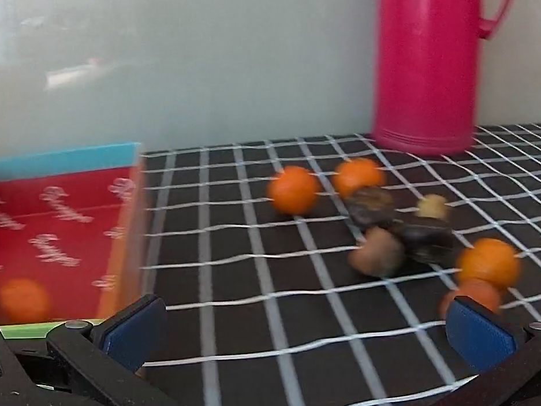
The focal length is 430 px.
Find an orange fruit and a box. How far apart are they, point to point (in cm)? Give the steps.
Orange fruit: pixel (293, 188), depth ≈ 34.1 cm
Box: pixel (62, 219), depth ≈ 33.8 cm
Difference across the image ≈ 20.7 cm
Depth difference = 34.1 − 33.8 = 0.3 cm
Total distance = √(difference across the image² + depth difference²) = √(20.7² + 0.3²) = 20.7 cm
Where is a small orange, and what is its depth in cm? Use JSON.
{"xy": [491, 261], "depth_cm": 23.6}
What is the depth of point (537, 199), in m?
0.379
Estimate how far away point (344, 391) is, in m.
0.192
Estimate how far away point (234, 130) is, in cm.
55.4
